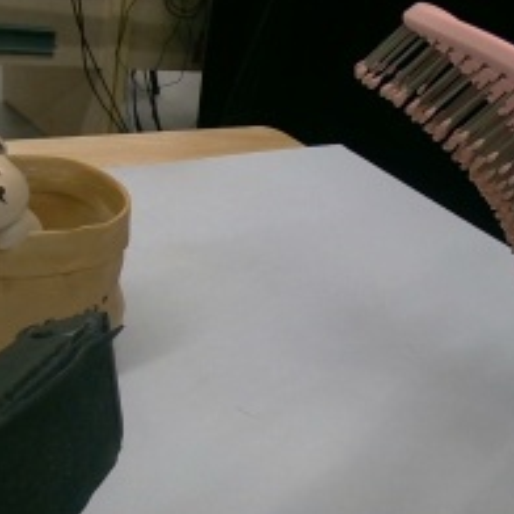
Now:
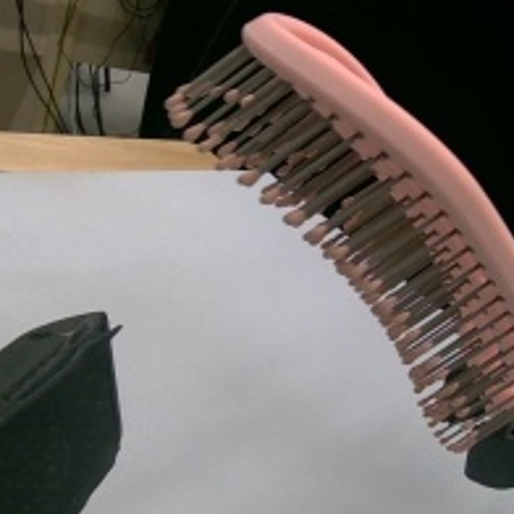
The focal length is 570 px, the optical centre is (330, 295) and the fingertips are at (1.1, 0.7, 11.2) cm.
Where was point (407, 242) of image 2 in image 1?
out of view
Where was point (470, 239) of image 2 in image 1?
out of view
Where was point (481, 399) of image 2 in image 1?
out of view
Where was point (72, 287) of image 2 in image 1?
[211, 251]
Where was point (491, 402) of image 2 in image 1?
out of view
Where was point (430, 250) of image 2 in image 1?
out of view
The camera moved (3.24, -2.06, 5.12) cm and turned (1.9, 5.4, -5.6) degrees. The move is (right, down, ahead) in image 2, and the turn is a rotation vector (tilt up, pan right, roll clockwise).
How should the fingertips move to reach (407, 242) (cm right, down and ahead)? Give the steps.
In image 1: out of view, so can't triangulate
Depth by eye ≈ 11.8 cm
Right of the camera = (x - centre x) * depth / focal length = (407 - 330) * 11.8 / 570 = 1.6 cm
Down from the camera = (y - centre y) * depth / focal length = (242 - 295) * 11.8 / 570 = -1.1 cm
From the fingertips = (right, down, depth) - fingertips = (1.6, -1.1, 11.8) - (1.1, 0.7, 11.2) = (0.5, -1.8, 0.6) cm
Between the fingers? maybe
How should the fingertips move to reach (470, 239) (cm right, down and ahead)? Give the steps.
In image 1: out of view, so can't triangulate
Depth by eye ≈ 11.0 cm
Right of the camera = (x - centre x) * depth / focal length = (470 - 330) * 11.0 / 570 = 2.7 cm
Down from the camera = (y - centre y) * depth / focal length = (239 - 295) * 11.0 / 570 = -1.1 cm
From the fingertips = (right, down, depth) - fingertips = (2.7, -1.1, 11.0) - (1.1, 0.7, 11.2) = (1.6, -1.8, -0.2) cm
Between the fingers? maybe
